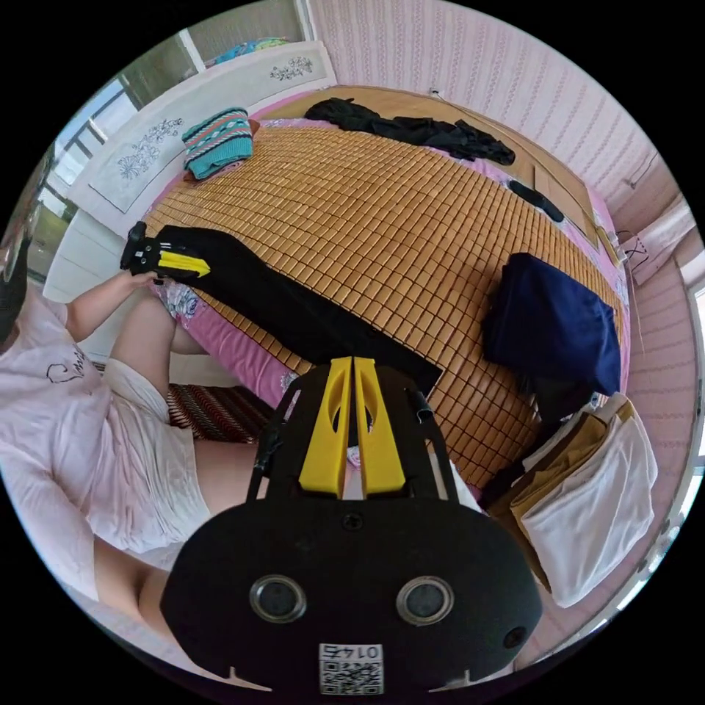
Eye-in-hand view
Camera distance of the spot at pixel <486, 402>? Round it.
30 cm
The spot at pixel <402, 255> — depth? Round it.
35 cm
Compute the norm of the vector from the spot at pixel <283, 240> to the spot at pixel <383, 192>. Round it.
25 cm
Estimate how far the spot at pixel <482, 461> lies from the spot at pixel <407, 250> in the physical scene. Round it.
40 cm
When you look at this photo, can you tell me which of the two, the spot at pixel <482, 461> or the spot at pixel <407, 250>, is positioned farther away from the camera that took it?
the spot at pixel <407, 250>
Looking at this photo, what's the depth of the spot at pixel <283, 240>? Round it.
37 cm
